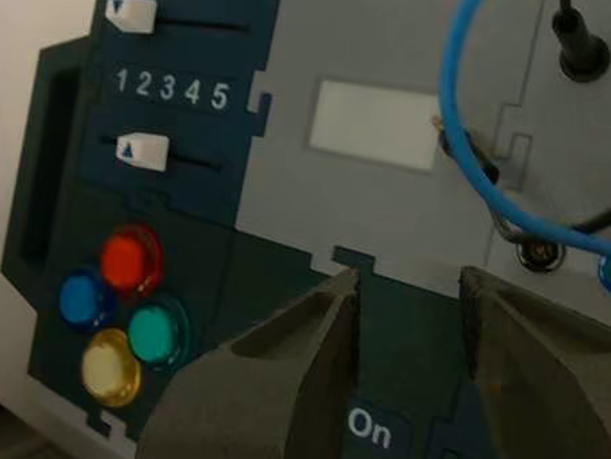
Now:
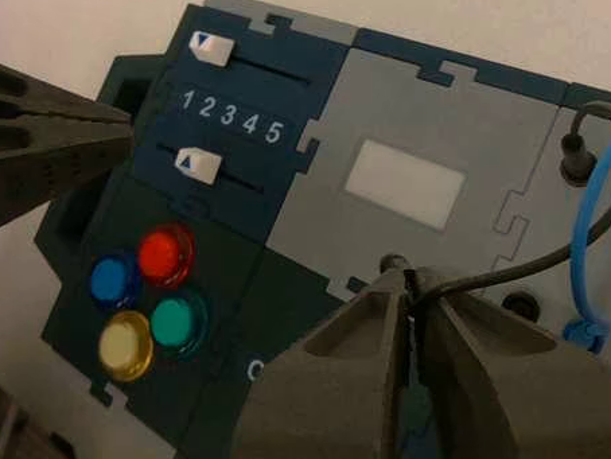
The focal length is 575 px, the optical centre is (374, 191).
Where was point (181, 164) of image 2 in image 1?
[123, 155]
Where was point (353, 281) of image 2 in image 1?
[339, 252]
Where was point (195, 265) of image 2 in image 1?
[165, 266]
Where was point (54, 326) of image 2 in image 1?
[38, 359]
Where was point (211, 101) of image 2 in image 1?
[147, 76]
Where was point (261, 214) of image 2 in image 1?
[224, 194]
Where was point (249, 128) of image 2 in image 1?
[192, 97]
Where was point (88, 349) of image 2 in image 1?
[73, 378]
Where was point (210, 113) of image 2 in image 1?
[148, 90]
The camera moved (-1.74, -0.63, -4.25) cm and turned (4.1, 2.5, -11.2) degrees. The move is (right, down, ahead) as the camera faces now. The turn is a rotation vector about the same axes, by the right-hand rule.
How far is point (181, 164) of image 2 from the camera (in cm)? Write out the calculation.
Same point in image 1: (123, 155)
Lens distortion: small
Corrected for the turn = (123, 155) rotated by (-4.1, -2.5, 11.2) degrees = (102, 144)
Shift in x = 102 - 181 = -79 px
Pixels from centre = 102 - 374 = -272 px
Depth = (focal length * move right - pixels from centre * move ahead) / shift = (575 * (-1.74) - (-272) * (-4.25)) / (-79) = (-1000.5 - 1156) / (-79) = -2156.5 / (-79) = 27.3 cm
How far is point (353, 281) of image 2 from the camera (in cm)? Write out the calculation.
Same point in image 1: (339, 252)
Lens distortion: small
Corrected for the turn = (339, 252) rotated by (-4.1, -2.5, 11.2) degrees = (298, 283)
Shift in x = 298 - 353 = -55 px
Pixels from centre = 298 - 374 = -76 px
Depth = (focal length * move right - pixels from centre * move ahead) / shift = (575 * (-1.74) - (-76) * (-4.25)) / (-55) = (-1000.5 - 323) / (-55) = -1323.5 / (-55) = 24.1 cm
